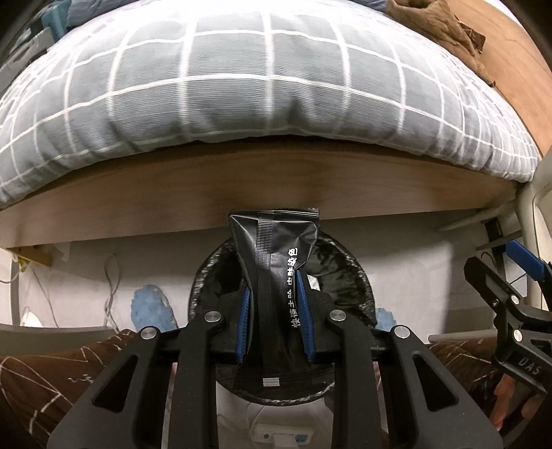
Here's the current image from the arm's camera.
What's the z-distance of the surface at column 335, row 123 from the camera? Maybe 121 mm.
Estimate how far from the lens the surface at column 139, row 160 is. The camera is 144 mm from the surface at column 139, row 160.
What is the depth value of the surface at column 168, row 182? Its depth is about 179 mm.
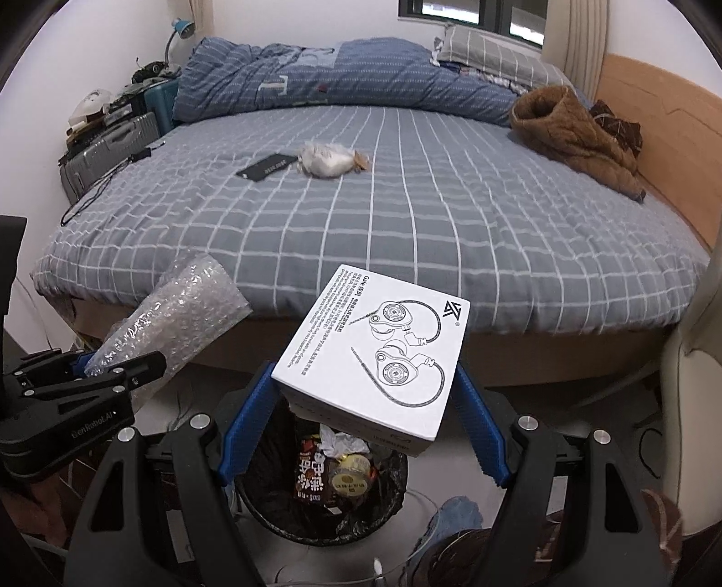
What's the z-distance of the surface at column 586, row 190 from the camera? Maybe 450 mm.
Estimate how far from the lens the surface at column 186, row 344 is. The camera is 165 mm from the surface at column 186, row 344.
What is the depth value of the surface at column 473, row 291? Its depth is about 281 mm.
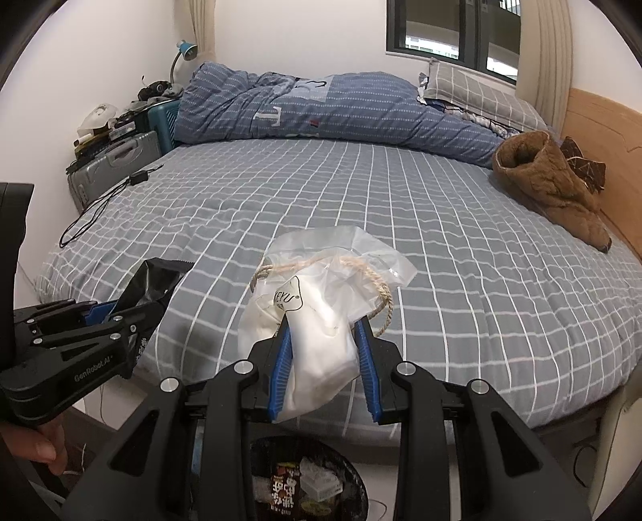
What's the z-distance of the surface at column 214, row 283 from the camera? Maybe 304 mm.
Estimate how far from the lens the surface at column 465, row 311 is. The camera is 273 mm from the surface at column 465, row 311.
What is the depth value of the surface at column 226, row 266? Its depth is about 333 mm.
